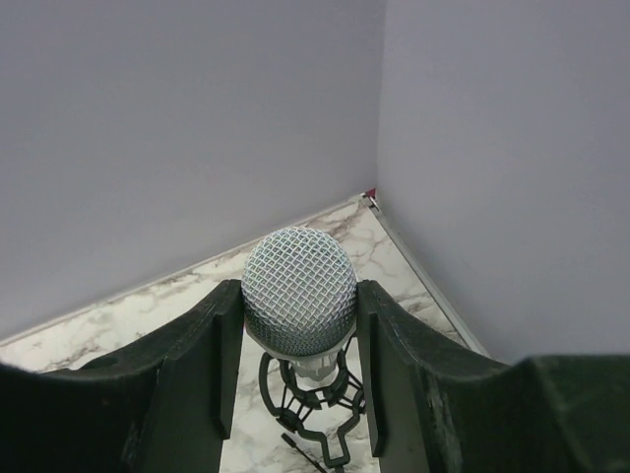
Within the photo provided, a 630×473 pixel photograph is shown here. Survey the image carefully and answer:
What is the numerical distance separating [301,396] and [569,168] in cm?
30.8

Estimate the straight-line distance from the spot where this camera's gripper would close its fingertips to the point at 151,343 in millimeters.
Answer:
70

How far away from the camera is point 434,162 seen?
0.547m

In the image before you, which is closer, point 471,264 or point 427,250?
point 471,264

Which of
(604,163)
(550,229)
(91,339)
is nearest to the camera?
(604,163)

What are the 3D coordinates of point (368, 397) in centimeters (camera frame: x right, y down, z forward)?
(1.5, 4.8, 11.7)

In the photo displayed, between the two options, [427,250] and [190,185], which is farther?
[427,250]

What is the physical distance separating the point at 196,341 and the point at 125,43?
43.1 cm

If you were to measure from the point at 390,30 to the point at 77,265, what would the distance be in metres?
0.580

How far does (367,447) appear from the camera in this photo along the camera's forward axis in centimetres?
50.9

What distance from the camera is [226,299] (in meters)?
0.120

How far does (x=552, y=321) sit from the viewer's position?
1.462 feet

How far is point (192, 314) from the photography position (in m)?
0.105

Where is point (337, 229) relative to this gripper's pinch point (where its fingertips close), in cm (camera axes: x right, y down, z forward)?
(4.2, -3.7, 57.4)

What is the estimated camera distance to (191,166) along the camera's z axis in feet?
1.823

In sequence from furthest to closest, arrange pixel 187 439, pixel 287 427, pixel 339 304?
1. pixel 287 427
2. pixel 339 304
3. pixel 187 439

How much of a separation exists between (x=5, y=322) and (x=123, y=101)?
446mm

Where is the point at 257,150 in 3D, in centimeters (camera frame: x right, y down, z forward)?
(-9.1, -13.4, 58.7)

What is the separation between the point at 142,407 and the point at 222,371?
0.048 meters

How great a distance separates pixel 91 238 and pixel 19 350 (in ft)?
0.802

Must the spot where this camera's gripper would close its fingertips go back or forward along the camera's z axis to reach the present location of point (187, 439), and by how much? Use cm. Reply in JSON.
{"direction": "back", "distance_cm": 6.9}

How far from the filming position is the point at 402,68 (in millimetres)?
527

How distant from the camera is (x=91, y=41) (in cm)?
39.2

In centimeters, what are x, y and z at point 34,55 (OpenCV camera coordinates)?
(-28.1, -18.2, 38.0)

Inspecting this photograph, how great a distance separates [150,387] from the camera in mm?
63

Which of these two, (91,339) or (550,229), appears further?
(91,339)

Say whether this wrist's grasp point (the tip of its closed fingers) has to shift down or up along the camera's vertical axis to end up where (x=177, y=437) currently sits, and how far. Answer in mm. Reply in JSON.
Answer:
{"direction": "down", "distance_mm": 19}
